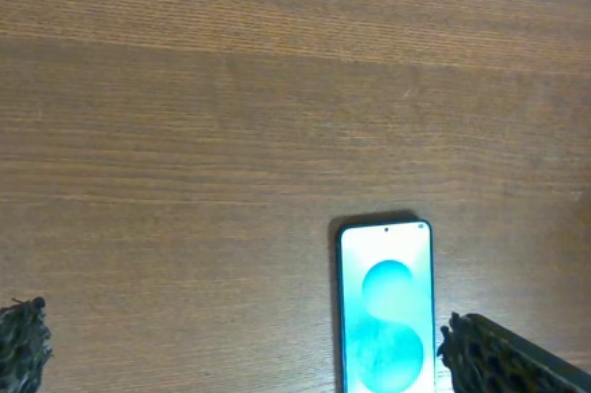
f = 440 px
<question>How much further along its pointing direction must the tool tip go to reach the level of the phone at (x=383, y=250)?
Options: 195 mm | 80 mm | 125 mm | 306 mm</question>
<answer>195 mm</answer>
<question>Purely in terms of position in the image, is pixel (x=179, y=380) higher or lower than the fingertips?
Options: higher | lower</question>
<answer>lower</answer>
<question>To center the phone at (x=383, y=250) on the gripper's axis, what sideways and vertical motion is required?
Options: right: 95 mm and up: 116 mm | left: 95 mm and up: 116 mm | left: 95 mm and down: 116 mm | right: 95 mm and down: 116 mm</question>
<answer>right: 95 mm and down: 116 mm</answer>
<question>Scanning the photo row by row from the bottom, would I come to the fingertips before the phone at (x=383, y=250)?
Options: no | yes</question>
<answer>yes</answer>
